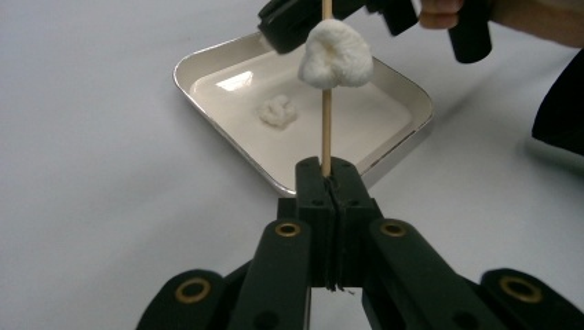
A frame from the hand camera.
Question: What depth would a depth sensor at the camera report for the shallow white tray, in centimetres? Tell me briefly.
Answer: Approximately 23.6 centimeters.

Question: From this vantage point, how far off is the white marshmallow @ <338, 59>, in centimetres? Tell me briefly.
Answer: About 8.8 centimeters.

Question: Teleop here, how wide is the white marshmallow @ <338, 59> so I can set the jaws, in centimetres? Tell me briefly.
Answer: roughly 2.1 centimeters

